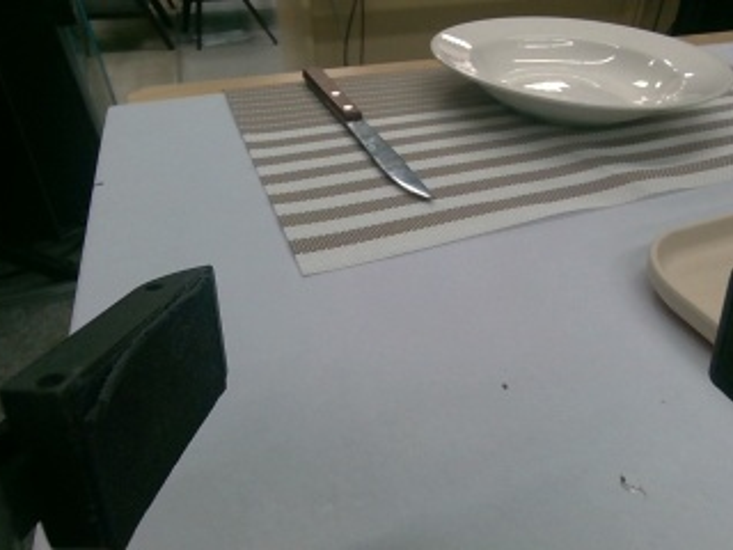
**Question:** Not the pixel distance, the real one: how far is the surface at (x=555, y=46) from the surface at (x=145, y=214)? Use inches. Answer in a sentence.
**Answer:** The distance is about 13.7 in.

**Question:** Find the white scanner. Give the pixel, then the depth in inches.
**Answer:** I can't spot any white scanner.

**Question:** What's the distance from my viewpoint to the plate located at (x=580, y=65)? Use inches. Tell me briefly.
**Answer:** About 15.7 in from the camera.

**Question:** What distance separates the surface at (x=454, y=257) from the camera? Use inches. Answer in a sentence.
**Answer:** It's roughly 8.7 in from the lens.

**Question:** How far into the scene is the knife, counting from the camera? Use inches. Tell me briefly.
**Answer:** Close to 12.6 in.

